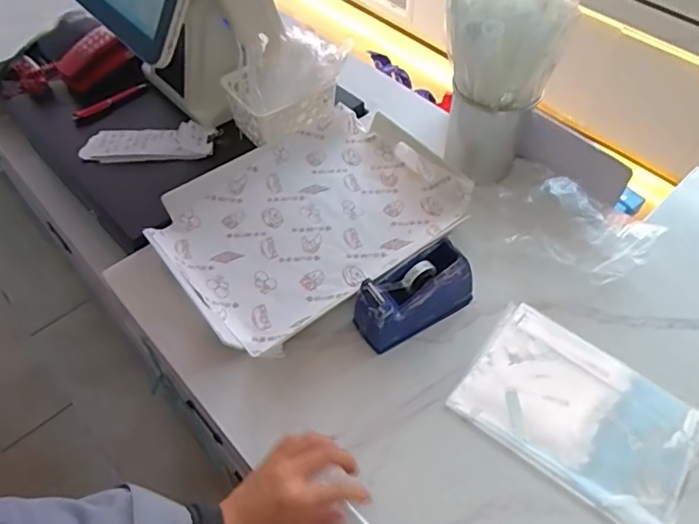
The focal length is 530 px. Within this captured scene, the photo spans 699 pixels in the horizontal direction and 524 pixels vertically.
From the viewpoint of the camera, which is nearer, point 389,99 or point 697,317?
point 697,317

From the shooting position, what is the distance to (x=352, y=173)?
76.9 cm

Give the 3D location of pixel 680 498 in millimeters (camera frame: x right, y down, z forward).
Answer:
(316, 226, 502)

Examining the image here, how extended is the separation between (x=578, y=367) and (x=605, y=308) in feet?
0.299

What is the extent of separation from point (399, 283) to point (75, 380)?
1.429m

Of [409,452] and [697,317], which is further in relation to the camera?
[697,317]

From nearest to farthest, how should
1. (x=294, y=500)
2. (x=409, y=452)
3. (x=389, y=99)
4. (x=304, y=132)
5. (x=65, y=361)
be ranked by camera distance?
(x=294, y=500) → (x=409, y=452) → (x=304, y=132) → (x=389, y=99) → (x=65, y=361)

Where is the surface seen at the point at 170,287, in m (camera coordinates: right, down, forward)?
(-0.222, 0.032, 0.653)

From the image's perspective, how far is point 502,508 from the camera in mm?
500

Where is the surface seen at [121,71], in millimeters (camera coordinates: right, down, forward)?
(-376, -313, 864)

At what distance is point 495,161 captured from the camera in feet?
2.369

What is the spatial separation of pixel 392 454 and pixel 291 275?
0.248 meters

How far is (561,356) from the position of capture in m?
0.598

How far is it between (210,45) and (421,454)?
592 mm

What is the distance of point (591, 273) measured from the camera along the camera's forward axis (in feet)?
2.109

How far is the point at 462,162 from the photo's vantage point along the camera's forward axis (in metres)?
0.739

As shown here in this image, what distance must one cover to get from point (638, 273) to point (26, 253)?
6.237 feet

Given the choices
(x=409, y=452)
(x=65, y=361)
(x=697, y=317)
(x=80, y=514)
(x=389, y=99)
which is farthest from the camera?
(x=65, y=361)

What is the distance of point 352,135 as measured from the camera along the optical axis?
808 mm

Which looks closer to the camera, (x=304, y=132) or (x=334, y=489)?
(x=334, y=489)

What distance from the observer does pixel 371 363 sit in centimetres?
59.9

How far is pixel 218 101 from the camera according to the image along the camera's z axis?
775 mm

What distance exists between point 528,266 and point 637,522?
0.968 ft
